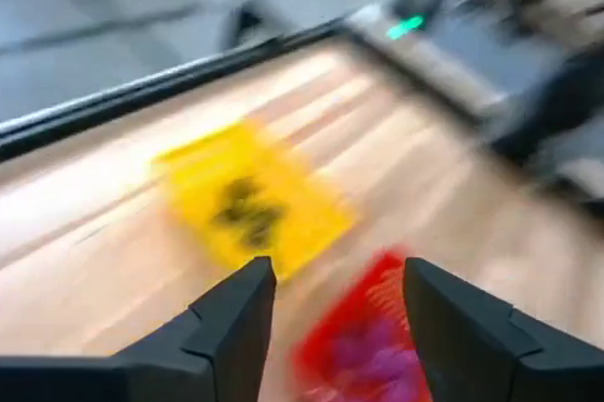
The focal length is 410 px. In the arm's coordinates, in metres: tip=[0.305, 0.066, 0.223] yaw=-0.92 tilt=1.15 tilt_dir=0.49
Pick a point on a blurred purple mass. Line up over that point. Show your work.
Blurred purple mass: at (370, 357)
Going straight down, the gripper lands: below the image
Error right in the image ~ 0.123 m
Error up in the image ~ 0.089 m
Image right, in the arm's axes = (cos(yaw), sin(yaw)) = (cos(-0.92), sin(-0.92)) = (0.606, -0.796)
Image up, in the arm's axes = (-sin(yaw), cos(yaw)) = (0.796, 0.606)
Move = error right * image right + error up * image up = 0.123 * (0.606, -0.796) + 0.089 * (0.796, 0.606) = (0.145, -0.044) m
Target = tip + move = (0.305, 0.066) + (0.145, -0.044) = (0.450, 0.022) m
Length of the move = sqrt(0.145**2 + (-0.044)**2) = 0.152 m
Lined up before moving (within 0.02 m)? 0.152 >= 0.02, so no
